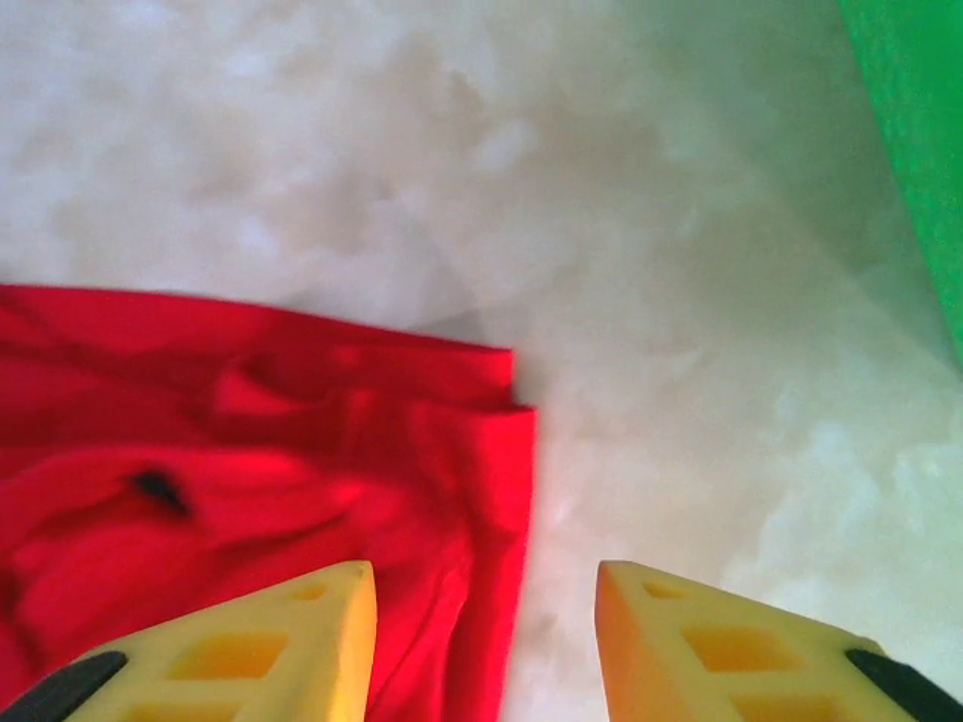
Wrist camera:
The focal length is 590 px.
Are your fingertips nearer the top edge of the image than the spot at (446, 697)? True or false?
True.
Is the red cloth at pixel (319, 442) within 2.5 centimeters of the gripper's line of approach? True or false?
false
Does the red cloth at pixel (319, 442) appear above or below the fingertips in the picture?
In the picture, the red cloth at pixel (319, 442) is above the fingertips.
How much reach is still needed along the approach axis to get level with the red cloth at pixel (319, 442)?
The red cloth at pixel (319, 442): 7 centimeters.
